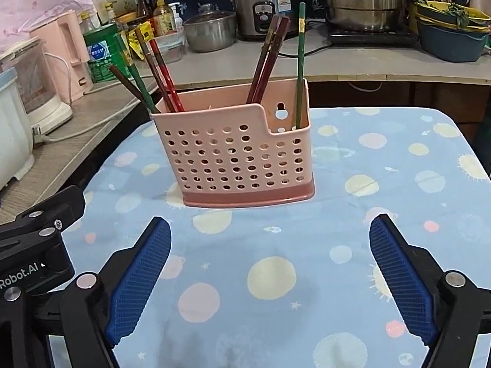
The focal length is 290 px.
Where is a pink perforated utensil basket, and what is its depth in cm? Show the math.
Pixel: (233, 153)
Edges: (167, 156), (310, 137)
Apparent size = sqrt((310 - 167)^2 + (156 - 137)^2) = 144 px
Real size ≈ 17.9 cm
Depth = focal length * real size / apparent size = 290 * 17.9 / 144 = 36.0 cm
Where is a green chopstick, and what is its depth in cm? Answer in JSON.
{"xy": [301, 16], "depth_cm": 33.0}
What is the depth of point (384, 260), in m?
0.091
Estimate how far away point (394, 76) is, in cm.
62.6
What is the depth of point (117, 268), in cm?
7.2
